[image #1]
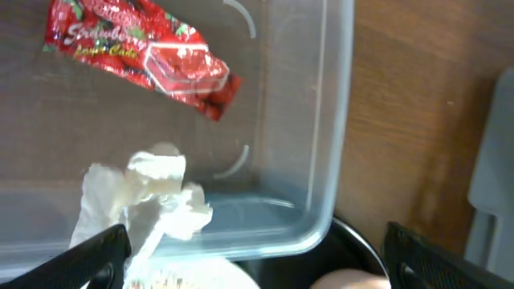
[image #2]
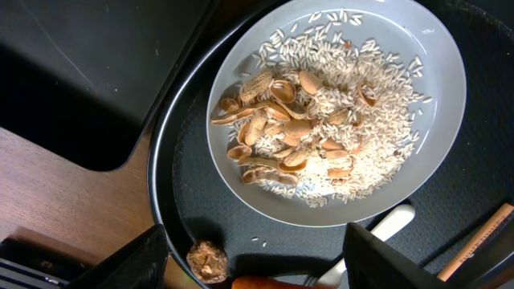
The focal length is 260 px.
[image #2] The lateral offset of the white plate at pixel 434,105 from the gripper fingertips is fourteen centimetres to the right.
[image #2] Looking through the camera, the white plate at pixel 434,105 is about twenty centimetres away.
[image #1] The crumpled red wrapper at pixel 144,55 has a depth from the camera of seventeen centimetres.
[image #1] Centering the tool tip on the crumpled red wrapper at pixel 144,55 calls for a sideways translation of eight centimetres to the left.
